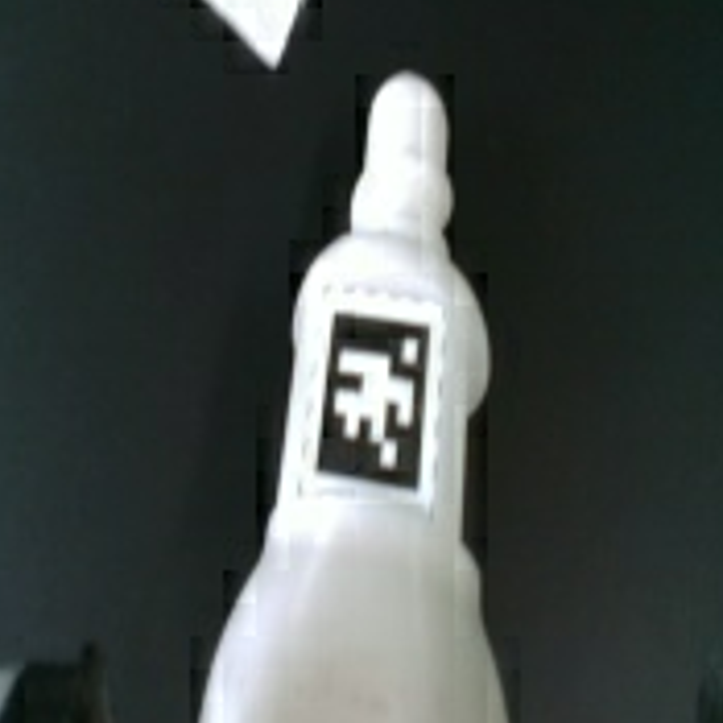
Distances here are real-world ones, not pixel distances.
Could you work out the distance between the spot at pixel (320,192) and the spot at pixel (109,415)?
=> 2.5 inches
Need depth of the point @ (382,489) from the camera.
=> 4.8 inches
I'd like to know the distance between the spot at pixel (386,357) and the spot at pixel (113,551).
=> 2.9 inches
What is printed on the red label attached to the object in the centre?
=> The label is not red; it is black and white, with a pattern of blocky squares.
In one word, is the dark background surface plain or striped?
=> Plain
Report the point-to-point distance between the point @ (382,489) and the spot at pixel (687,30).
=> 5.8 inches
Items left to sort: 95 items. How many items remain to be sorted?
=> 95 items
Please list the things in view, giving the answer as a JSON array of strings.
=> ["white rounded object with a narrow tip", "black and white square-patterned marker", "white pointed piece at the top edge", "dark surface", "dark object at the lower left corner"]
